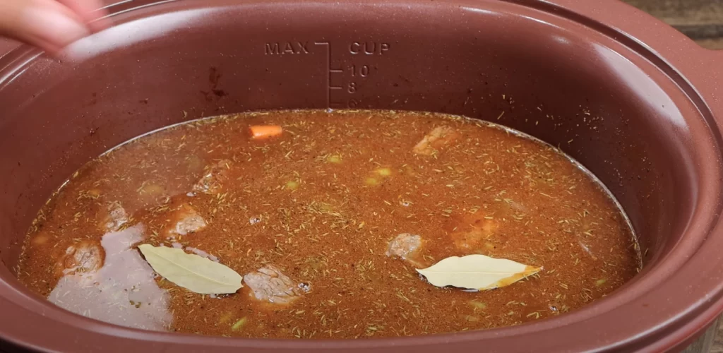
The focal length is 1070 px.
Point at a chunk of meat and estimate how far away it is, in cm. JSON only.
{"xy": [274, 286], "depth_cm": 51.3}
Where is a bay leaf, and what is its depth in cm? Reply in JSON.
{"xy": [477, 272], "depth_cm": 51.8}
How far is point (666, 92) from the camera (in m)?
0.530
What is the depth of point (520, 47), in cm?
59.1
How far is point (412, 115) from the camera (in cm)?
62.7
